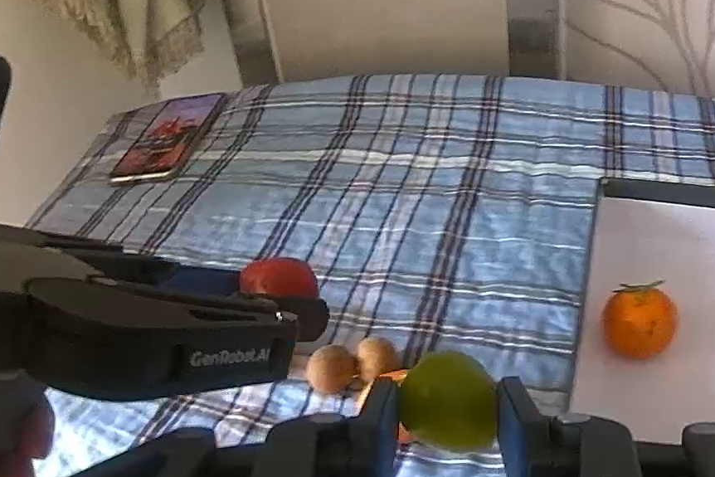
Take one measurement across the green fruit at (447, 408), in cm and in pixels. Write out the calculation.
Physical size ≈ 2.3 cm
Opposite edges: (447, 351), (447, 449)
Apparent size = 449 - 351 = 98 px
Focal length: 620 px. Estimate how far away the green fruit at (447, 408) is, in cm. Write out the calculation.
Distance = focal length * physical size / apparent size = 620 * 2.3 / 98 = 14.6 cm
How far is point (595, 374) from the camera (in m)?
0.300
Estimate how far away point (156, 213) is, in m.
0.467
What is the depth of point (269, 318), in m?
0.171
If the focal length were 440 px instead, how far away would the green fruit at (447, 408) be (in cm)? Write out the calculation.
Distance = focal length * physical size / apparent size = 440 * 2.3 / 98 = 10.3 cm
